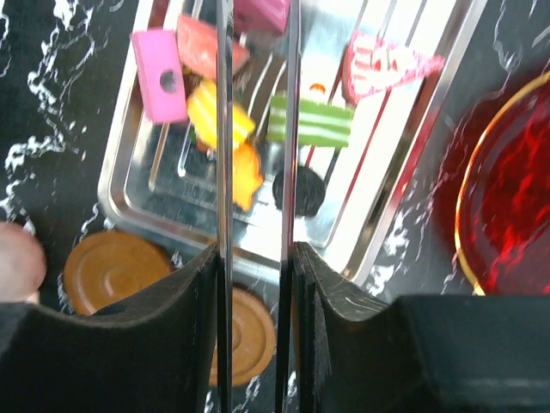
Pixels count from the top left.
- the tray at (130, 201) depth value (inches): 12.5
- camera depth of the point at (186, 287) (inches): 3.5
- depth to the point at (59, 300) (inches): 13.6
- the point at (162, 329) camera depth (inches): 2.5
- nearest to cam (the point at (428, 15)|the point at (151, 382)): point at (151, 382)
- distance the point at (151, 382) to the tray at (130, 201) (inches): 11.1
